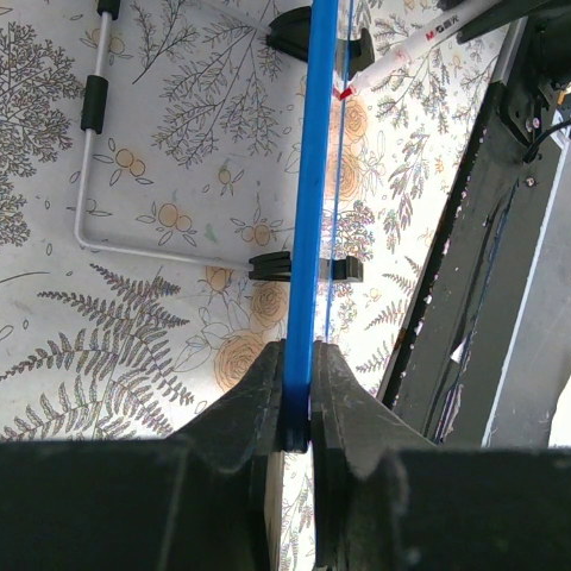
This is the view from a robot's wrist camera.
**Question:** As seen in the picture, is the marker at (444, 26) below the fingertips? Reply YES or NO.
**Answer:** NO

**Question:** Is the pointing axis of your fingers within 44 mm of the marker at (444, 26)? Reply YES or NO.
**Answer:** NO

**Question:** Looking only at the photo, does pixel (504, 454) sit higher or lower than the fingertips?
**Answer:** lower

